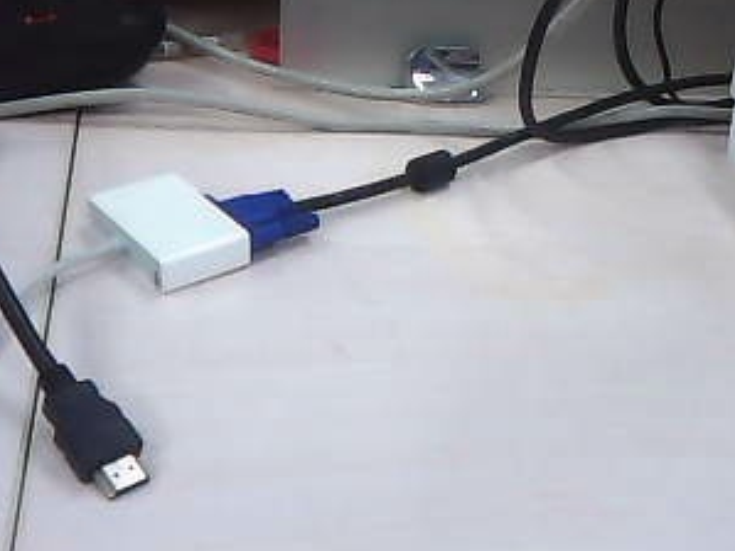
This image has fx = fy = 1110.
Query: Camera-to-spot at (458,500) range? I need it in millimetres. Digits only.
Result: 347
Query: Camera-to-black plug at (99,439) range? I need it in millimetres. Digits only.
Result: 342
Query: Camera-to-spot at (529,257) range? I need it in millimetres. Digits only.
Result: 475
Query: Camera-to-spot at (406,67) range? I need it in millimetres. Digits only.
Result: 605
